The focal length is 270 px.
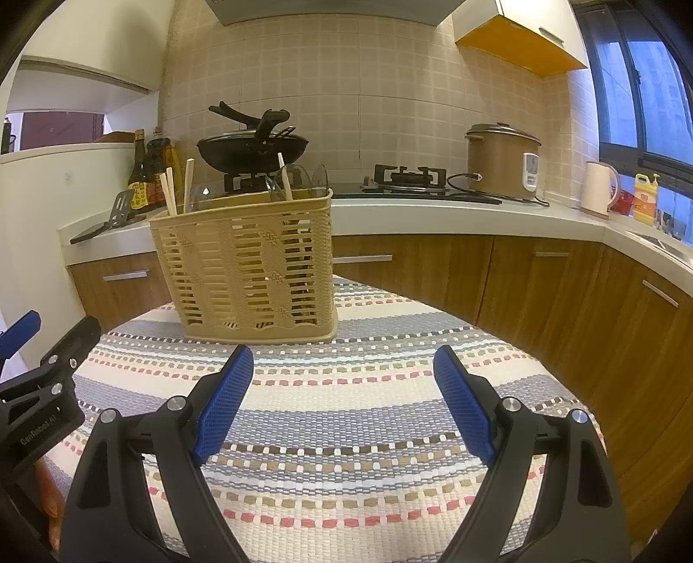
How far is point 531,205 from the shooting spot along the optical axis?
0.594 meters

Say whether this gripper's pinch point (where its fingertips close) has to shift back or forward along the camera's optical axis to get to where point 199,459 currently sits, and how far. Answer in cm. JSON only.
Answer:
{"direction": "back", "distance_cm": 7.7}

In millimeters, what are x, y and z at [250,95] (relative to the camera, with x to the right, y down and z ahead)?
(-352, -694, 765)

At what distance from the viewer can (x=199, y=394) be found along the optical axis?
0.234 ft

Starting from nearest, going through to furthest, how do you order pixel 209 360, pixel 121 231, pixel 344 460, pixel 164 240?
pixel 344 460
pixel 164 240
pixel 209 360
pixel 121 231

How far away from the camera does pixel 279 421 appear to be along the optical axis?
183mm

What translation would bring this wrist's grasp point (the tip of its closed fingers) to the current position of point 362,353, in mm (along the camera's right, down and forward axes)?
(16, 34, 125)

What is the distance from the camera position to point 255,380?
22.1 centimetres

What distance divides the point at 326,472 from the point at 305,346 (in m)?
0.139

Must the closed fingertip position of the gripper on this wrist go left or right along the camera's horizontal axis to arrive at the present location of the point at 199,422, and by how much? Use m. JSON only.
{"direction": "left", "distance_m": 0.044}

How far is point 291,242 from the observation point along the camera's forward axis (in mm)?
223

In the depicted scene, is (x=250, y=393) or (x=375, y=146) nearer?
(x=250, y=393)

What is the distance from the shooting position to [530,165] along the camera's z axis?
61.8 cm

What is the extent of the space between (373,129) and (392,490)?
3.370ft

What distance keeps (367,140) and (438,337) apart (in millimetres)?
855

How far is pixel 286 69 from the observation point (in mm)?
738

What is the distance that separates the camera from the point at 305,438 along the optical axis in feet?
0.558

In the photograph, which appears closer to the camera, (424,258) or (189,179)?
(189,179)

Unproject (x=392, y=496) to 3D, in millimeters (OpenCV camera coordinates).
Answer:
(30, 136, 127)

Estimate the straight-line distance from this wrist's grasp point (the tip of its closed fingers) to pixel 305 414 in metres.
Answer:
0.097

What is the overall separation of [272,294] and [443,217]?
0.329m

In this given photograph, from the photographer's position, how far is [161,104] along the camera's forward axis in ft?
2.282

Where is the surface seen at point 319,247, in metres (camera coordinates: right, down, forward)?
(-0.022, -0.029, 0.229)

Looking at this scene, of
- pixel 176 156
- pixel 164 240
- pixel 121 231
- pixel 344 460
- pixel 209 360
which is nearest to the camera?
pixel 344 460

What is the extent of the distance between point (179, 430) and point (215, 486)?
0.418 feet

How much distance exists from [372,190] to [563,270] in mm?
560

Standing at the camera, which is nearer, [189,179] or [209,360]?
[189,179]
